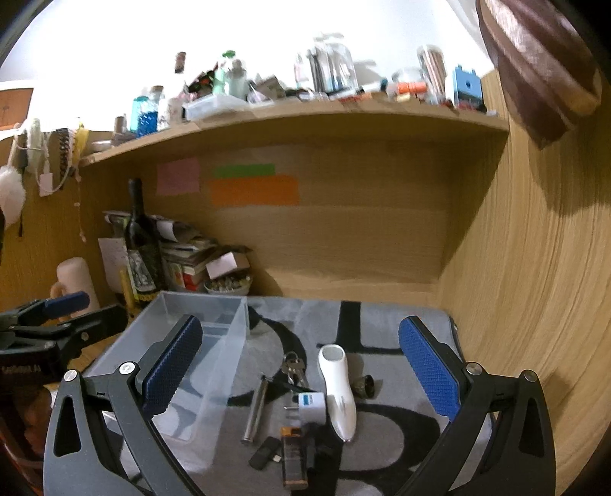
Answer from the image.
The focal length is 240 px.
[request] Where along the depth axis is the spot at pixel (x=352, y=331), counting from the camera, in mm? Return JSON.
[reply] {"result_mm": 400}
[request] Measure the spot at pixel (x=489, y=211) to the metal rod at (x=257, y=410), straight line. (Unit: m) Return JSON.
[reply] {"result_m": 0.413}
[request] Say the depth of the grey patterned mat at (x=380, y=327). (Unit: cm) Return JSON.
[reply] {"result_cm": 40.0}
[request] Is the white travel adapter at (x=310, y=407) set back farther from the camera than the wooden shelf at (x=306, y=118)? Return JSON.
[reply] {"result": false}
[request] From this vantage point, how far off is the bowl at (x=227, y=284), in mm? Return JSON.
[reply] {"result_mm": 477}
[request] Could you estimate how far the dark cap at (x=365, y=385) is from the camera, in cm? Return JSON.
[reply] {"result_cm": 24.9}
